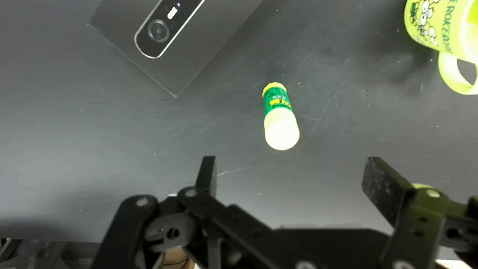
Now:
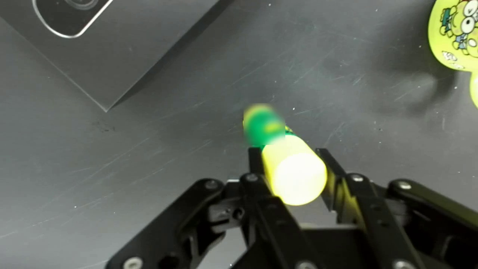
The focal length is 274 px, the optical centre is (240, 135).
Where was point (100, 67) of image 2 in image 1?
[171, 73]
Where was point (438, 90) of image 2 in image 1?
[415, 63]
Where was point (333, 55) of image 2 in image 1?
[327, 42]
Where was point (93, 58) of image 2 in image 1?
[168, 68]
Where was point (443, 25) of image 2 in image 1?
[411, 16]
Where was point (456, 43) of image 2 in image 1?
[419, 31]
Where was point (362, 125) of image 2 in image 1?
[353, 93]
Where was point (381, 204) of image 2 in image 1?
on the gripper
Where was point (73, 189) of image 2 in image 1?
[152, 143]
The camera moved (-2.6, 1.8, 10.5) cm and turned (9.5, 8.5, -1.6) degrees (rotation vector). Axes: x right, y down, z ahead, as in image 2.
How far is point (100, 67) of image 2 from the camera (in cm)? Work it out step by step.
In image 1: (171, 73)
Lens distortion: small
With the camera's turn undone = (171, 73) rotated by (-9.5, -8.5, 1.6) degrees = (129, 115)
Disparity in y = 115 - 67 = 48 px
Pixels from centre = 115 - 135 = -20 px
Depth = (focal length × move down - pixels from centre × move ahead) / disparity = (274 × 1.8 - (-20) × 10.5) / 48 = (493.2 - (-210)) / 48 = 703.2 / 48 = 14.7 cm
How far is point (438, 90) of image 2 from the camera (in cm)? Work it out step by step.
In image 1: (415, 63)
Lens distortion: small
With the camera's turn undone = (415, 63) rotated by (-9.5, -8.5, 1.6) degrees = (360, 117)
Disparity in x = 360 - 438 = -78 px
Pixels from centre = 360 - 240 = 120 px
Depth = (focal length × move right - pixels from centre × move ahead) / disparity = (274 × (-2.6) - 120 × 10.5) / (-78) = (-712.4 - 1260) / (-78) = -1972.4 / (-78) = 25.3 cm
